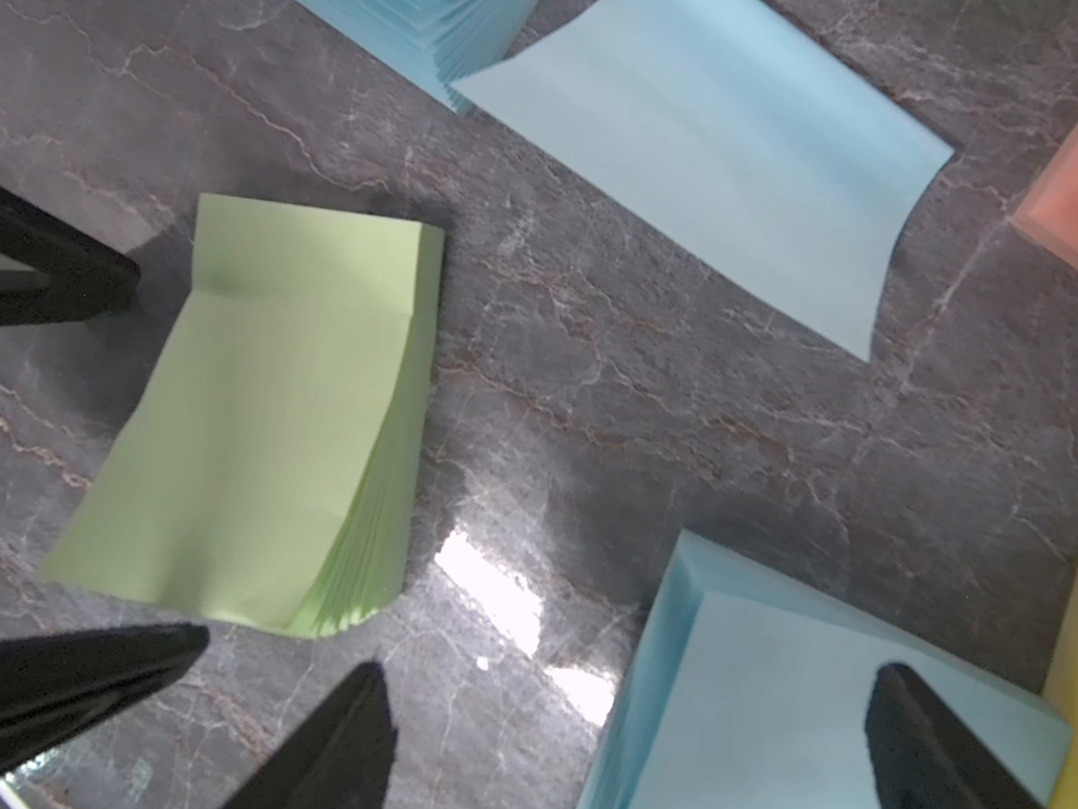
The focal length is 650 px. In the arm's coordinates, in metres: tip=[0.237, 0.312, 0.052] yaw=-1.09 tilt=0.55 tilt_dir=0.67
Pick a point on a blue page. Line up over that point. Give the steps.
Blue page: at (676, 94)
Spot straight below the gripper: (645, 632)
Offset right in the image ≈ 0.005 m
Offset up in the image ≈ 0.101 m
Image right, in the arm's axes = (cos(yaw), sin(yaw)) = (cos(-1.09), sin(-1.09)) = (0.462, -0.887)
Image up, in the arm's axes = (-sin(yaw), cos(yaw)) = (0.887, 0.462)
Move = offset right × image right + offset up × image up = 0.005 × (0.462, -0.887) + 0.101 × (0.887, 0.462) = (0.092, 0.042) m
New position = tip + move = (0.237, 0.312) + (0.092, 0.042) = (0.329, 0.354) m
Distance to move = √(0.092² + 0.042²) = 0.101 m
Lined up to begin with (within 0.02 m)? 0.101 ≥ 0.02, so no
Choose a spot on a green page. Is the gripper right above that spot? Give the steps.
Green page: at (243, 513)
Spot straight below the gripper: (645, 632)
Offset right in the image ≈ -0.082 m
Offset up in the image ≈ 0.019 m
Image right, in the arm's axes = (cos(yaw), sin(yaw)) = (cos(-1.09), sin(-1.09)) = (0.462, -0.887)
Image up, in the arm's axes = (-sin(yaw), cos(yaw)) = (0.887, 0.462)
Move = offset right × image right + offset up × image up = -0.082 × (0.462, -0.887) + 0.019 × (0.887, 0.462) = (-0.021, 0.082) m
New position = tip + move = (0.237, 0.312) + (-0.021, 0.082) = (0.216, 0.394) m
Distance to move = √((-0.021)² + 0.082²) = 0.085 m
Lined up (within 0.02 m)? 0.085 ≥ 0.02, so no
